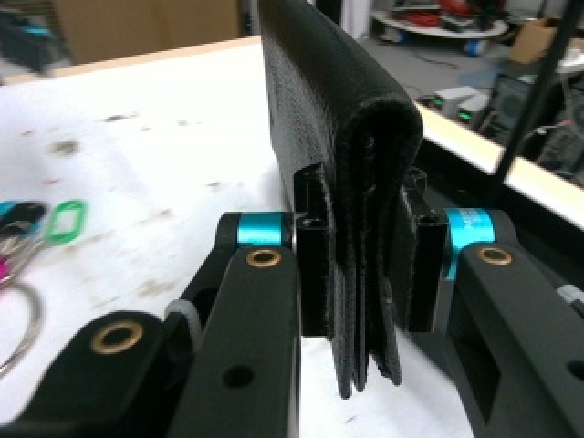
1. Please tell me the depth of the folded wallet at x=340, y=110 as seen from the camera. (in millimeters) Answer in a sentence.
Measured from the camera, the folded wallet at x=340, y=110 is 85 millimeters away.
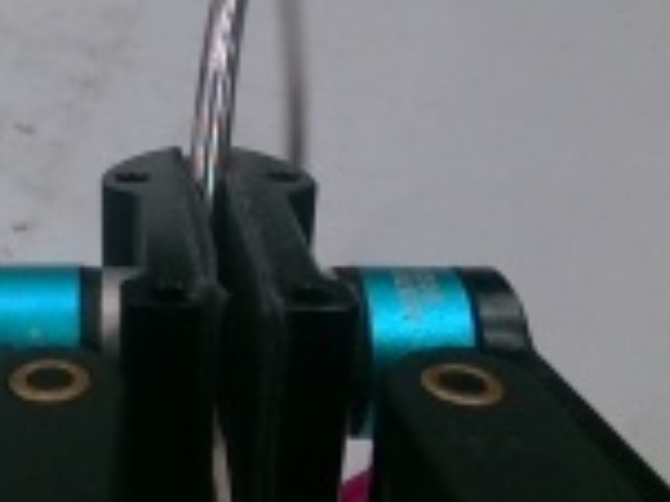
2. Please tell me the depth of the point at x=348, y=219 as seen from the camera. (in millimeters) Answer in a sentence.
Measured from the camera, the point at x=348, y=219 is 198 millimeters away.
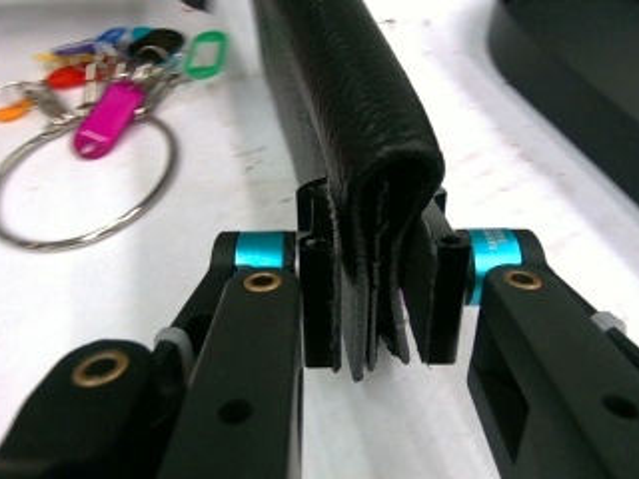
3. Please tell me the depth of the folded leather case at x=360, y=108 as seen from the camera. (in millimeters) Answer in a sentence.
Measured from the camera, the folded leather case at x=360, y=108 is 87 millimeters away.
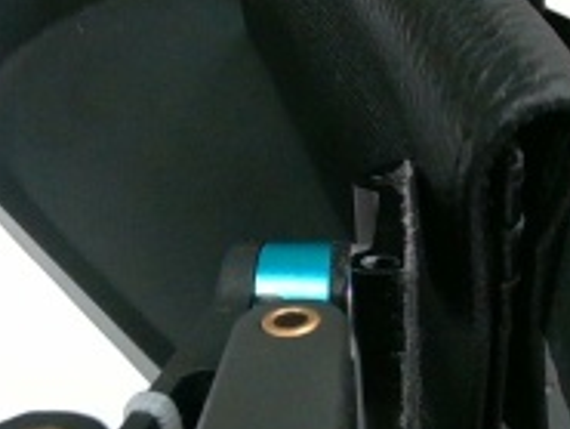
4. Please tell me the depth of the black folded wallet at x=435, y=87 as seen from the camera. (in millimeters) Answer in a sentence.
Measured from the camera, the black folded wallet at x=435, y=87 is 90 millimeters away.
